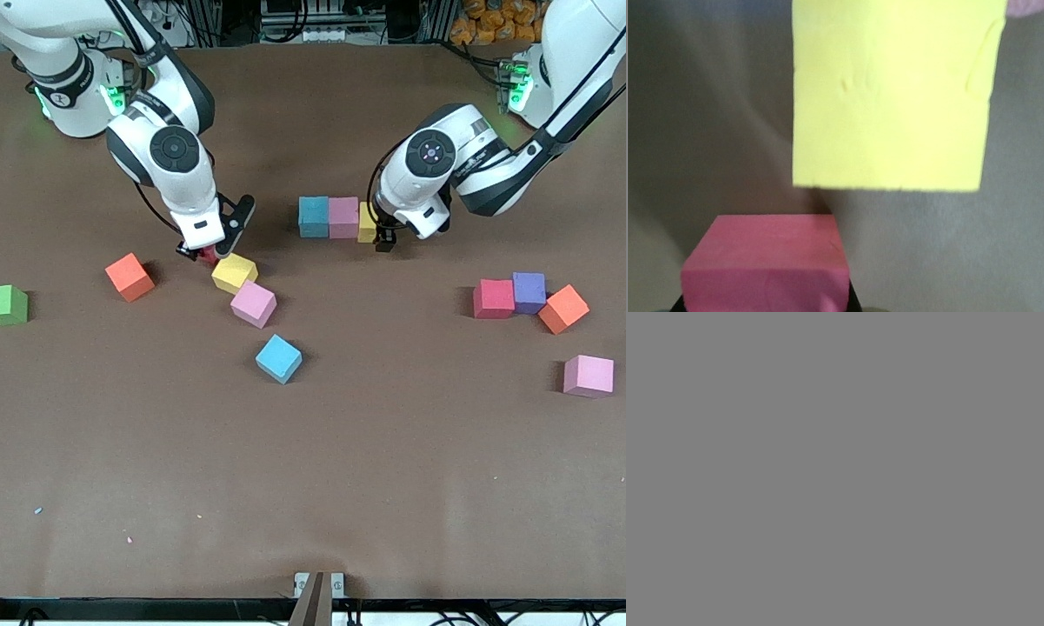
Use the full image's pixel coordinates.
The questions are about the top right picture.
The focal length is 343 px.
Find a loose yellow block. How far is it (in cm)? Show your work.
Pixel: (897, 81)
Edges: (793, 80), (993, 80)
Span in the image = 993 - 793 = 200 px
Physical span: about 5.8 cm
Depth = focal length * physical span / span in the image = 343 * 5.8 / 200 = 9.9 cm
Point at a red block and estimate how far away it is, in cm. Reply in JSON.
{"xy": [766, 293], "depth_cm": 11.3}
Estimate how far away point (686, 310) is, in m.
0.122
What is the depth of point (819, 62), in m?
0.099
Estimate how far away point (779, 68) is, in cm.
15.6
